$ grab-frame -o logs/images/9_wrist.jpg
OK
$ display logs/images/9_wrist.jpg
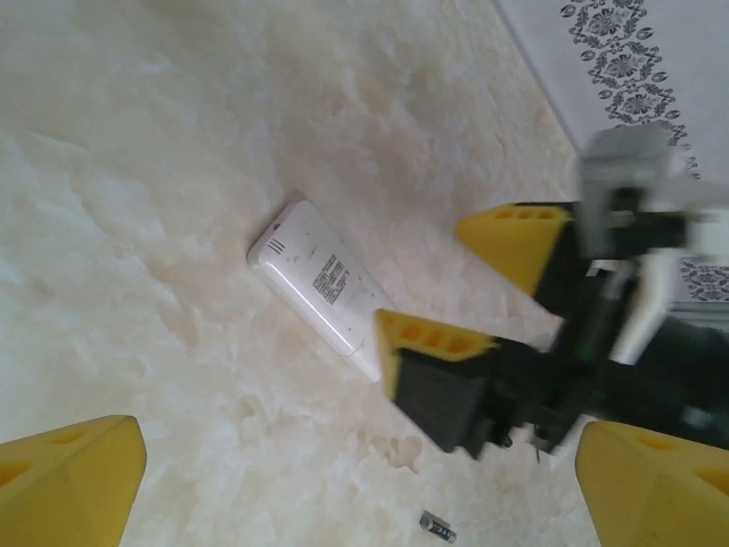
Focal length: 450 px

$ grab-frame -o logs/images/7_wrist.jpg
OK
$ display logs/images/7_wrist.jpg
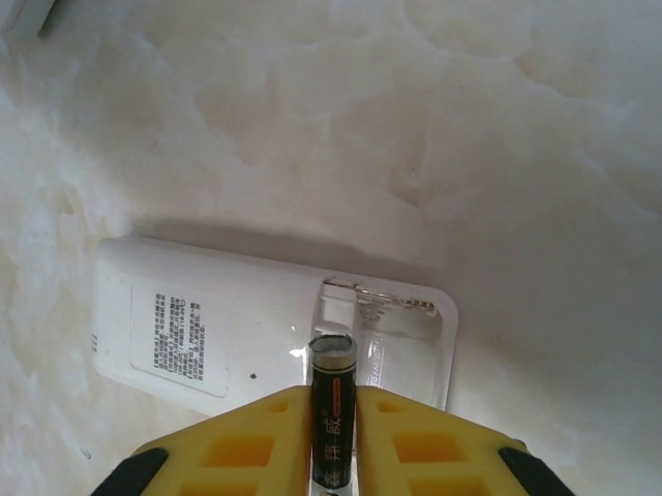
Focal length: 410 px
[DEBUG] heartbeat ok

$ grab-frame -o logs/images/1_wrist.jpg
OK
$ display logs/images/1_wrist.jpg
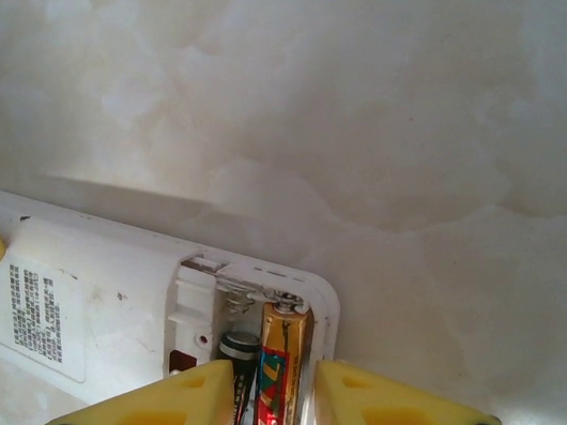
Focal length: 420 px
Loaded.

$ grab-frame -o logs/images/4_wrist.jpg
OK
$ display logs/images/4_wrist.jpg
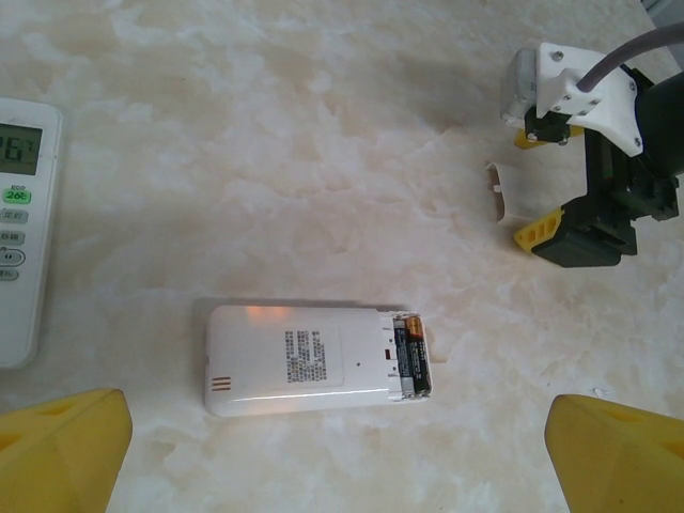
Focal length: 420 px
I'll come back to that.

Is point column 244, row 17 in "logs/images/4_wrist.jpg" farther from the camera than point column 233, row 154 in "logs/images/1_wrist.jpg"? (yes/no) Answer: yes
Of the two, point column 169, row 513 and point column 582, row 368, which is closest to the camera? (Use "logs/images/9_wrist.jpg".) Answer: point column 582, row 368
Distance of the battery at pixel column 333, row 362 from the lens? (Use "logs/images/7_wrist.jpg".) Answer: 0.08 m
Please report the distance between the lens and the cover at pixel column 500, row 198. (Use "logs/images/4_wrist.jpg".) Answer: 0.35 m
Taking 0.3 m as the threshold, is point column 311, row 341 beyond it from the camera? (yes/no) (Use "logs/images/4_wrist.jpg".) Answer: no
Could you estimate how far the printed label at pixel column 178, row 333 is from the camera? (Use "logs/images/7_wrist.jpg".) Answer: 0.13 m
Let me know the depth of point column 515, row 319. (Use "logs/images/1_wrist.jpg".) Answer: 0.08 m
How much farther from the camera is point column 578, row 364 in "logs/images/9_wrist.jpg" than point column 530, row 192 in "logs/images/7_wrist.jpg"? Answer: 0.06 m
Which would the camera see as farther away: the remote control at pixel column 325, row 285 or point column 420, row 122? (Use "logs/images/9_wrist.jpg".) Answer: point column 420, row 122
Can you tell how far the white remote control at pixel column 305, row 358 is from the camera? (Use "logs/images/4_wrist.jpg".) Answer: 0.21 m
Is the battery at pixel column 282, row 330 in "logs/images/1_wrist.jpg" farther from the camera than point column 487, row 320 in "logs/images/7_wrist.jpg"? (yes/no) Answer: no
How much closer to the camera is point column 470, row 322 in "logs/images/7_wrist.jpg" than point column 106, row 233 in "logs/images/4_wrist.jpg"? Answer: 0.10 m
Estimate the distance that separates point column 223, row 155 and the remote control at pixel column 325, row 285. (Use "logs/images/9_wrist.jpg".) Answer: 0.10 m
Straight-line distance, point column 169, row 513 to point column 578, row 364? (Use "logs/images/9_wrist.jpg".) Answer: 0.21 m
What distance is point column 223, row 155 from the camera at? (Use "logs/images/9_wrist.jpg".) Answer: 0.25 m
